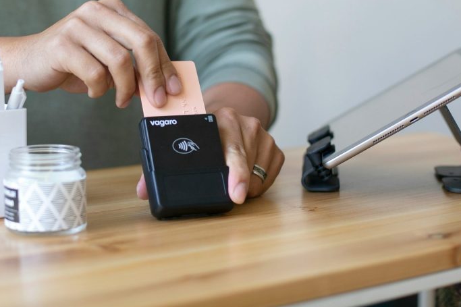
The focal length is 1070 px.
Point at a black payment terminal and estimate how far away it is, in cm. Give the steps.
Location: (183, 165)
Opposite edges: (169, 117), (198, 214)
Size in pixels = √((198 − 169)² + (214 − 117)²) = 101 px
Physical size ≈ 8.1 cm
Distance from the camera = focal length × physical size ÷ size in pixels = 1070 × 8.1 ÷ 101 = 85.8 cm
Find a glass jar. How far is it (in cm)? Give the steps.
Location: (45, 190)
Opposite edges: (44, 233), (46, 145)
Size in pixels = √((46 − 44)² + (233 − 145)²) = 88 px
Physical size ≈ 6.6 cm
Distance from the camera = focal length × physical size ÷ size in pixels = 1070 × 6.6 ÷ 88 = 80.2 cm
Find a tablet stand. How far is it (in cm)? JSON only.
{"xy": [444, 174], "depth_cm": 99.0}
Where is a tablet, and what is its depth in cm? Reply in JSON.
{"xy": [405, 102], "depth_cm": 94.5}
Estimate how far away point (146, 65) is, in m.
0.867
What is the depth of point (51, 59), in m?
0.909
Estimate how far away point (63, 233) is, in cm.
80.8
